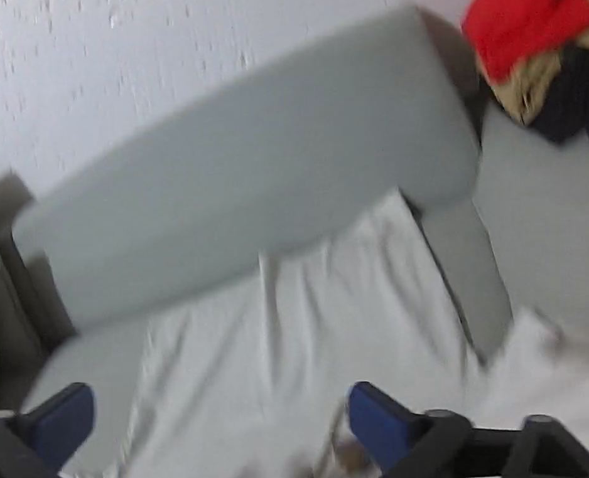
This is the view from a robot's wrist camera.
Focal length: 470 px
Prompt: Where along the depth axis is the spot at (267,132), counting from the camera?
Response: The spot at (267,132) sits about 612 mm away.

Prompt: Using depth, how far is the spot at (14,30) from the spot at (267,132)?
Response: Roughly 508 mm in a straight line.

Prompt: What's the distance from my viewpoint to the spot at (404,89)?
Response: About 547 mm from the camera.

Prompt: I'd like the distance from the camera to the spot at (453,425).
Response: About 89 mm from the camera.

Prompt: What distance separates the spot at (22,446) from the camera?
Response: Its depth is about 68 mm.

